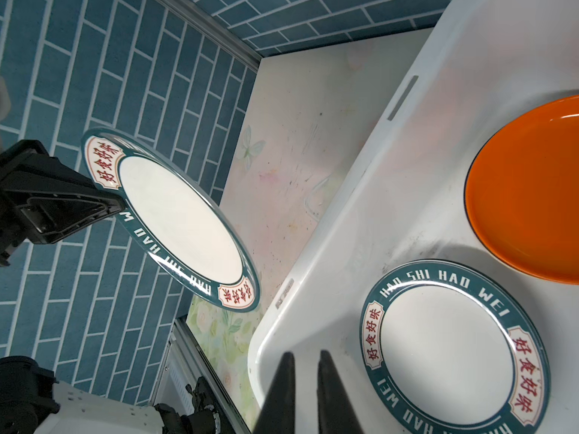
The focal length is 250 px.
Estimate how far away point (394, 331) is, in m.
0.325
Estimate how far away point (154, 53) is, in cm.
54.3
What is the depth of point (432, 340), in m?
0.298
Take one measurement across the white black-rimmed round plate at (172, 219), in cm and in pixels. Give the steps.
Real size: about 16.6 cm
Edge pixels: (82, 143), (259, 294)
Size in pixels = sqrt((259 - 82)^2 + (294 - 143)^2) = 233 px
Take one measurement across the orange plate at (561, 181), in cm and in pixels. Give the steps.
Real size: about 15.0 cm
Edge pixels: (560, 99), (560, 282)
Size in pixels = 282 - 99 = 183 px
